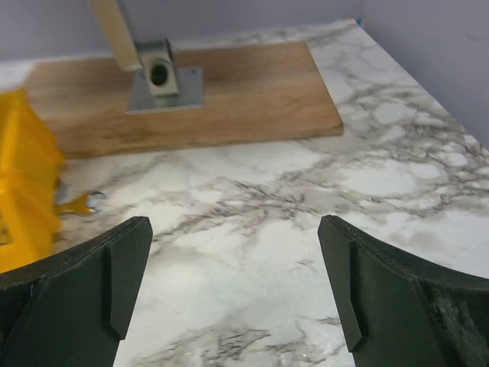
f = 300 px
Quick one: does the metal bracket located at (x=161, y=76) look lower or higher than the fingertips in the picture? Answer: The metal bracket located at (x=161, y=76) is higher in the picture.
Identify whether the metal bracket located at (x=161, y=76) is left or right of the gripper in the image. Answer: Left, judging by the image.
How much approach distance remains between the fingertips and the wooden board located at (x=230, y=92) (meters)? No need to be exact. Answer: I'd say 0.28 m.
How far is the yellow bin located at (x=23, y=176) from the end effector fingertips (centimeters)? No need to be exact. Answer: About 18 cm from the yellow bin located at (x=23, y=176).
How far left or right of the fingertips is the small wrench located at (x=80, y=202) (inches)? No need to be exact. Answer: I'd say 7 in to the left.
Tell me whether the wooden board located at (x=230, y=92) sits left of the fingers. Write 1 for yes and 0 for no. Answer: 1
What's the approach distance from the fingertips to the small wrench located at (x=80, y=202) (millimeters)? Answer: Roughly 107 mm.
